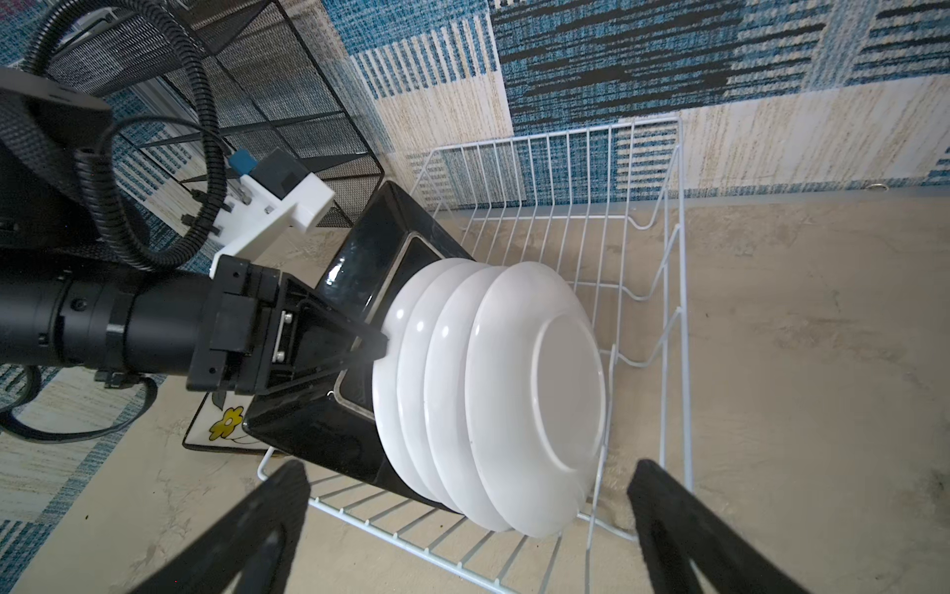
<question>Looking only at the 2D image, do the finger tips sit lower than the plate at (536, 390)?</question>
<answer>Yes.</answer>
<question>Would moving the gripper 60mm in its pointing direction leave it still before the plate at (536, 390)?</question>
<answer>Yes.</answer>
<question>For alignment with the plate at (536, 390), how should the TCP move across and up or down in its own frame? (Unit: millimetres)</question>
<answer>Right 47mm, then down 68mm.</answer>
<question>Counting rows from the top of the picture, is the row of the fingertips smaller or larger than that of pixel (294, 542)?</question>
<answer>Smaller.</answer>
